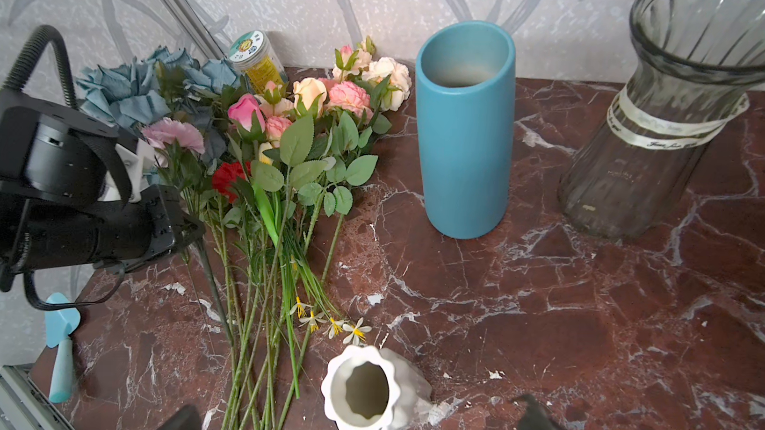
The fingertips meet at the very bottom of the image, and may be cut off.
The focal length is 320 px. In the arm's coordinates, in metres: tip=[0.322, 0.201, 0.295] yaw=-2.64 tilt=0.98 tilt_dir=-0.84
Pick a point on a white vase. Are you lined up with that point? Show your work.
White vase: at (404, 412)
Where the gripper would land if lowered straight down: (443, 416)
Error right in the picture ≈ -0.010 m
Error up in the picture ≈ 0.002 m
Picture right, in the arm's axes = (cos(yaw), sin(yaw)) = (cos(-2.64), sin(-2.64)) = (-0.877, -0.481)
Picture up, in the arm's axes = (-sin(yaw), cos(yaw)) = (0.481, -0.877)
Move = error right × picture right + error up × picture up = -0.010 × (-0.877, -0.481) + 0.002 × (0.481, -0.877) = (0.010, 0.003) m
New position = tip + move = (0.322, 0.201) + (0.010, 0.003) = (0.332, 0.204) m
Length of the move = √(0.010² + 0.003²) = 0.010 m
Lined up (within 0.02 m)? 0.010 < 0.02, so yes
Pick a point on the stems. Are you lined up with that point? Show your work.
Stems: at (253, 296)
Where the gripper would land if lowered straight down: (443, 416)
Error right in the picture ≈ -0.259 m
Error up in the picture ≈ 0.147 m
Picture right, in the arm's axes = (cos(yaw), sin(yaw)) = (cos(-2.64), sin(-2.64)) = (-0.877, -0.481)
Picture up, in the arm's axes = (-sin(yaw), cos(yaw)) = (0.481, -0.877)
Move = error right × picture right + error up × picture up = -0.259 × (-0.877, -0.481) + 0.147 × (0.481, -0.877) = (0.298, -0.004) m
New position = tip + move = (0.322, 0.201) + (0.298, -0.004) = (0.620, 0.197) m
Length of the move = √(0.298² + (-0.004)²) = 0.298 m
Lined up (within 0.02 m)? 0.298 ≥ 0.02, so no
